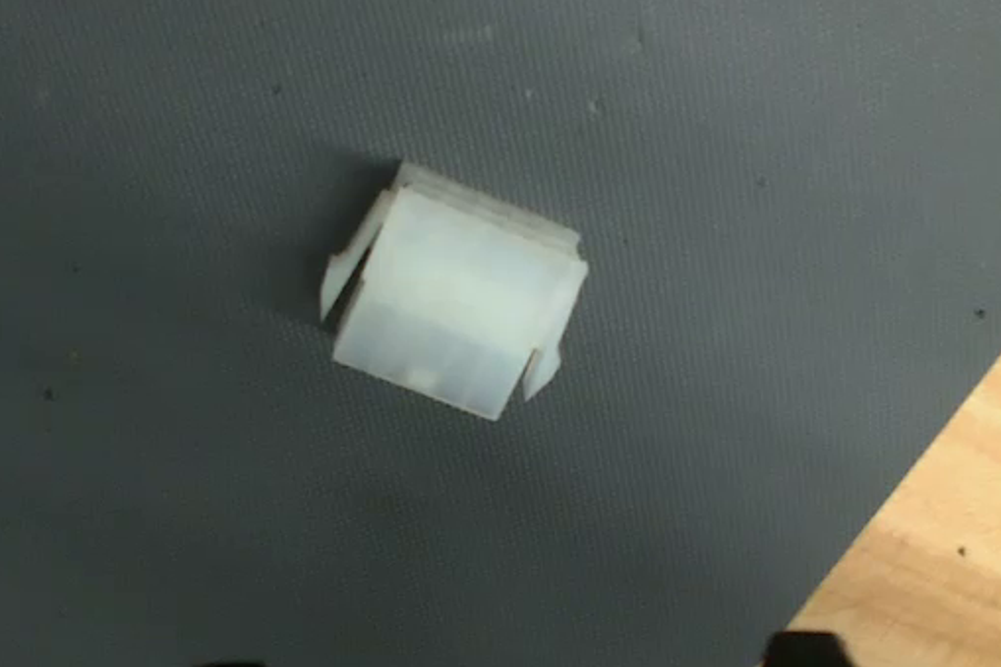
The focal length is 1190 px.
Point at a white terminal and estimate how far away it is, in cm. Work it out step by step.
Pixel: (467, 292)
Opposite edges: (344, 251), (561, 334)
Apparent size = sqrt((561 - 344)^2 + (334 - 251)^2) = 232 px
Real size ≈ 2.8 cm
Depth = focal length * real size / apparent size = 1190 * 2.8 / 232 = 14.4 cm
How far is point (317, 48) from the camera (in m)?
0.14
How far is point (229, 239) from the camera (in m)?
0.15
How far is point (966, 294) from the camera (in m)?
0.16
